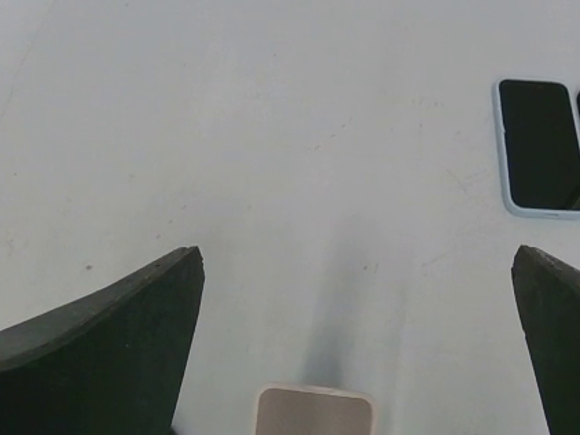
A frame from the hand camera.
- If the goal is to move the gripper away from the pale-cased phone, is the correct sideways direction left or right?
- Left
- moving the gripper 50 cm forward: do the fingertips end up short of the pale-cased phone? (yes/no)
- No
